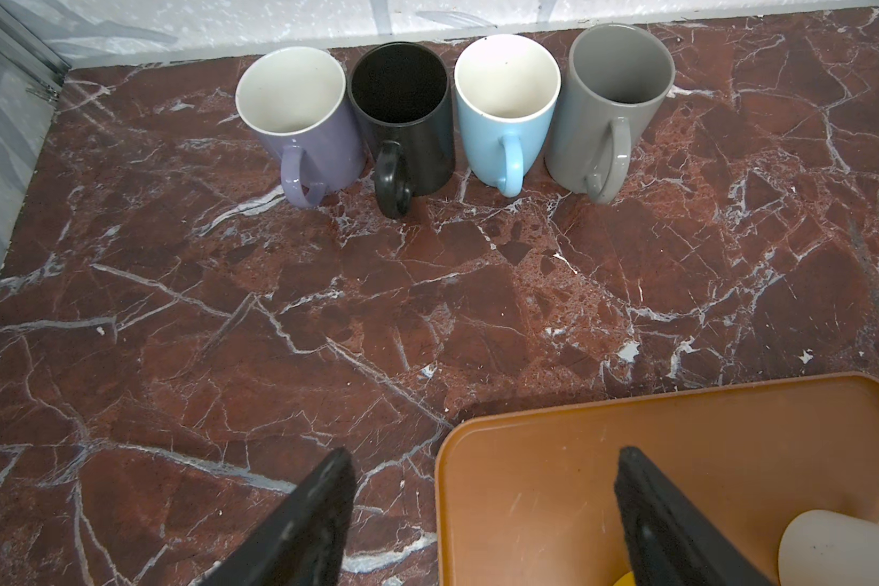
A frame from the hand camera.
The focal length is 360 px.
> To put the round white mug at (837,549) at the grey ceramic mug at (620,73), which way in the frame must it move? Select up or down.
A) up
B) down
A
> Is the purple mug at (293,107) more than 10 cm wide?
A) No
B) Yes
A
> If the robot picked up the purple mug at (293,107) and carried it to the round white mug at (837,549), would that object end up farther from the camera or closer to it than where it started?
A) closer
B) farther
A
> right or left: where does the pale blue mug at (506,71) have to go to get to the round white mug at (837,549)?
A) right
B) left
A
> From what you can see, is the grey ceramic mug at (620,73) too wide to fit between fingers opened to 20 cm?
A) Yes
B) No
B
